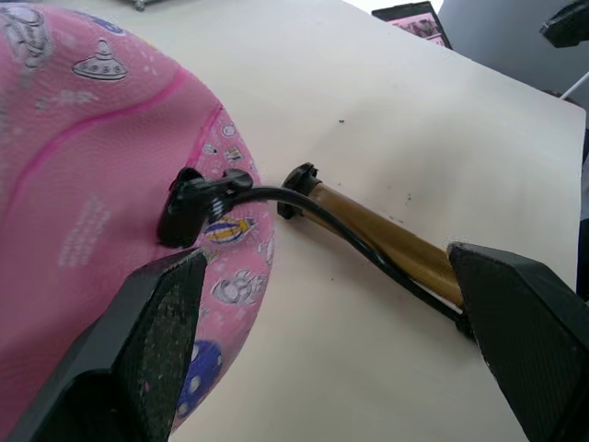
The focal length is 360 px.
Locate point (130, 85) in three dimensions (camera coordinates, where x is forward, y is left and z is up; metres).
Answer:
(0.112, 0.052, 0.043)

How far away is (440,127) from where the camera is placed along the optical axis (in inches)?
16.76

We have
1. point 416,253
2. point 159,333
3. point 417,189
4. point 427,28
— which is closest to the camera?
point 159,333

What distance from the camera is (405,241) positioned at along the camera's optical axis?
0.245 m

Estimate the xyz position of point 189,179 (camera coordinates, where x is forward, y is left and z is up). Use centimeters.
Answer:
(11.8, 3.6, 1.4)

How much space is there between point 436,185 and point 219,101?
26.1 centimetres

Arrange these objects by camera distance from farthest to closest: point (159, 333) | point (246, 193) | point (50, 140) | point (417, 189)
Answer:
point (417, 189) > point (246, 193) > point (50, 140) > point (159, 333)

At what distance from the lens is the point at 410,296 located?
0.839 ft

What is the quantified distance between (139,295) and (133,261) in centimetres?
4.1

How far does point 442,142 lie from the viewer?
1.327ft

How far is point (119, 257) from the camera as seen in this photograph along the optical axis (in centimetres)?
10.2

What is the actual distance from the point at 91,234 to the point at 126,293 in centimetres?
3.6

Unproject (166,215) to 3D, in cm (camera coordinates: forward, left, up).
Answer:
(11.2, 4.1, 0.3)

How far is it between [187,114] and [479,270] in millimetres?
108

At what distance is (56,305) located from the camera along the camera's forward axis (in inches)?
3.40

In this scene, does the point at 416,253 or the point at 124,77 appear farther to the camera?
the point at 416,253

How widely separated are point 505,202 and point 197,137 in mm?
332

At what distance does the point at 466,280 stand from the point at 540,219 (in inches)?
12.79

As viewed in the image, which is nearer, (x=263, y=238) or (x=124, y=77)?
(x=124, y=77)

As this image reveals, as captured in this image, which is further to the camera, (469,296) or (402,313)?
(402,313)

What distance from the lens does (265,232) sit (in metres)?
0.153

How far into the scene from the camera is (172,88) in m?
0.127

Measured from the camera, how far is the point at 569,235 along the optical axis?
351mm
